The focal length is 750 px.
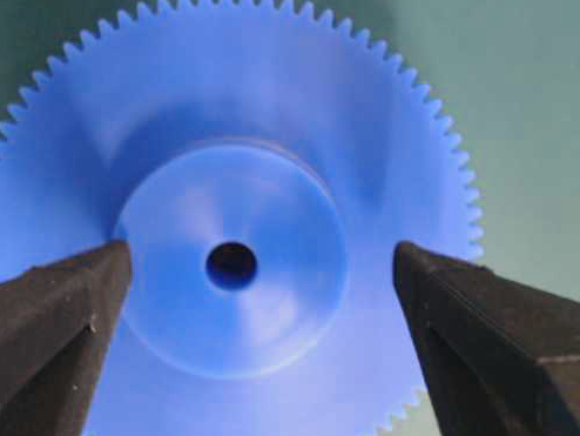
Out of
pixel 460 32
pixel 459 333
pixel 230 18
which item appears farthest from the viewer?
pixel 460 32

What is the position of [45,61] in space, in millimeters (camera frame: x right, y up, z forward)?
(-55, 35, 169)

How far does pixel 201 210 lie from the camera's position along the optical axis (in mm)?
154

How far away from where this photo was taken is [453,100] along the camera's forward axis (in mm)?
179

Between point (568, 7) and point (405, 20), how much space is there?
3.9 centimetres

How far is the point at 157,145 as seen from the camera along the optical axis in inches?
6.12

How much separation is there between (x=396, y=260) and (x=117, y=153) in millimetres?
63

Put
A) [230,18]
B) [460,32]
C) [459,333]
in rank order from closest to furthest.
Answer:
[459,333] < [230,18] < [460,32]

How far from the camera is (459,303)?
120mm

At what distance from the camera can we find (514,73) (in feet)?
0.586

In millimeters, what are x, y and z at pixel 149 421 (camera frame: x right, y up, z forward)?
(-32, -47, 170)

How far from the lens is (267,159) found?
0.153m

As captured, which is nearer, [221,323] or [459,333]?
[459,333]

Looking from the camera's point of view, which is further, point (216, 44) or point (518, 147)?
point (518, 147)

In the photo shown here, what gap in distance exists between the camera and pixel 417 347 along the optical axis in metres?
0.148

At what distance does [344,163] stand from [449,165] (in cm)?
2.3

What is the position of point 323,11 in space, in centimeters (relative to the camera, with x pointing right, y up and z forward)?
(0.8, 4.8, 17.3)

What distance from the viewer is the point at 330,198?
15.8cm

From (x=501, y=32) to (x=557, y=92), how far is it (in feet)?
0.065

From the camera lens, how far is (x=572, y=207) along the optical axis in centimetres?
18.5

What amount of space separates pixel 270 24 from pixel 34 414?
0.290 ft

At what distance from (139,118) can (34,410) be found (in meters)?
0.061

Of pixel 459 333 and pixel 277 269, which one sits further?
pixel 277 269
